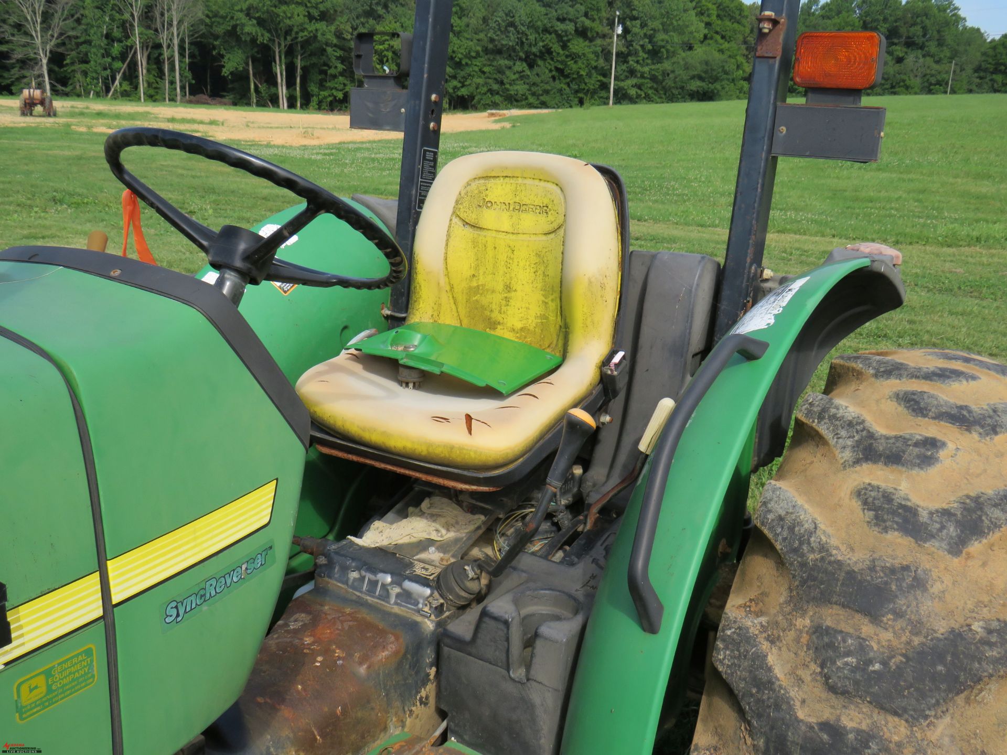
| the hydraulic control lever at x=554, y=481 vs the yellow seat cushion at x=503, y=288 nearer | The hydraulic control lever |
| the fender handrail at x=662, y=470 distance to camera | 168 centimeters |
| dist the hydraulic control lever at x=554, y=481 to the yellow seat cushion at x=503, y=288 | 61 centimeters |
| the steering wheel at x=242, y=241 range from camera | 172 centimeters |
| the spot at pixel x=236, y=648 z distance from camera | 162 centimeters |
